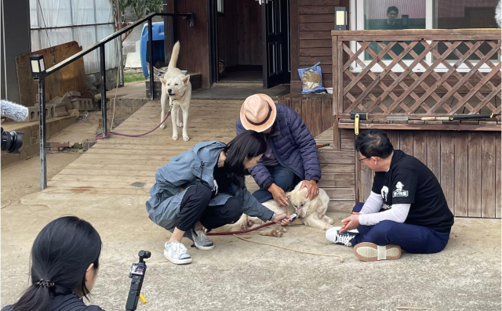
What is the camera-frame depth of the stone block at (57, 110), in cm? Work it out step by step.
Opposite edges: (48, 103), (67, 114)
Physical span across the line of sight ≈ 37.2 cm
Span in the image = √((67 - 48)² + (114 - 103)²) = 22 px
Focal length ≈ 630 px
Depth = focal length · physical span / span in the image = 630 · 37.2 / 22 = 1065.3 cm
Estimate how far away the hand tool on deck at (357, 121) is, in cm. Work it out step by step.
Opposite edges: (357, 111), (357, 135)
Physical span across the line of sight ≈ 20.7 cm
Span in the image = 135 - 111 = 24 px
Depth = focal length · physical span / span in the image = 630 · 20.7 / 24 = 543.4 cm
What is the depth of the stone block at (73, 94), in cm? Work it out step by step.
Opposite edges: (64, 94), (80, 94)
Physical span across the line of sight ≈ 29.2 cm
Span in the image = 80 - 64 = 16 px
Depth = focal length · physical span / span in the image = 630 · 29.2 / 16 = 1149.8 cm
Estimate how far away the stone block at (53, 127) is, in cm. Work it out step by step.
Opposite edges: (59, 119), (47, 138)
Physical span across the line of sight ≈ 36.8 cm
Span in the image = √((59 - 47)² + (138 - 119)²) = 22 px
Depth = focal length · physical span / span in the image = 630 · 36.8 / 22 = 1053.8 cm
